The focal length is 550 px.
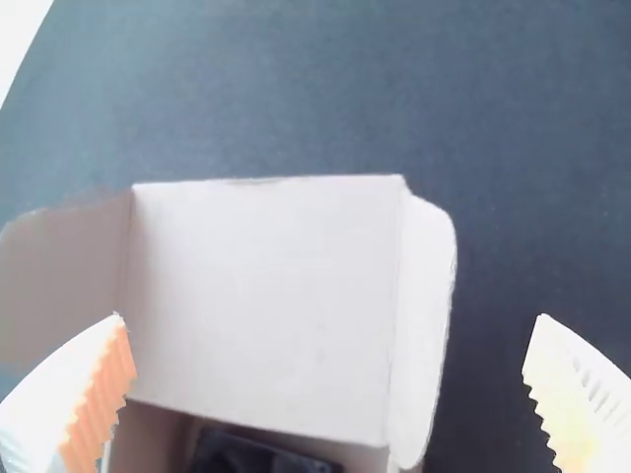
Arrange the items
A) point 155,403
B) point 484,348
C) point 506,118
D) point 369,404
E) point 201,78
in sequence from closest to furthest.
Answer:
point 369,404 < point 155,403 < point 484,348 < point 506,118 < point 201,78

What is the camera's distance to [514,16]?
1.369ft

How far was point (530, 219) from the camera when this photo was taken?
0.349 m

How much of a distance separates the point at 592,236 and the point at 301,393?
0.222m

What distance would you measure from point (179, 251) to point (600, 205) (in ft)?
0.915

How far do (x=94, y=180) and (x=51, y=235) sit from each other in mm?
273

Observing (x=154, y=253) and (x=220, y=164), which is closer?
(x=154, y=253)

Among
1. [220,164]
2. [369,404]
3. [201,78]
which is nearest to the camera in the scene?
[369,404]

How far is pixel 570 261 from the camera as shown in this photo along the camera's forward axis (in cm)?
32.9

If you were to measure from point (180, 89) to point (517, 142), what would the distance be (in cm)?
32.5

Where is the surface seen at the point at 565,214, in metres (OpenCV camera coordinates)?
(0.167, -0.023, 0.341)

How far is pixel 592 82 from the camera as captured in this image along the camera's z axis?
1.215 feet

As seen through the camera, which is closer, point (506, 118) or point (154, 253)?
point (154, 253)

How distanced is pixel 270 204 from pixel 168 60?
349mm

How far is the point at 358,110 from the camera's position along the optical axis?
42.7 centimetres

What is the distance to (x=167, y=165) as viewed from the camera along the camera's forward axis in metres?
0.471

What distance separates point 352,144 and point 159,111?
21.2 centimetres

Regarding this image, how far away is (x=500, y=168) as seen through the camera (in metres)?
0.370

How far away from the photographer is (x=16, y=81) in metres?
0.665

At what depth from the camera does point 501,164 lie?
1.217 ft

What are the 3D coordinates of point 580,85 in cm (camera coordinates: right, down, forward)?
(20.7, -13.1, 37.2)

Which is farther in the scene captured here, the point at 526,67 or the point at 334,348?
the point at 526,67

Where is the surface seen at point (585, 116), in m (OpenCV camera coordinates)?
(0.202, -0.102, 0.362)
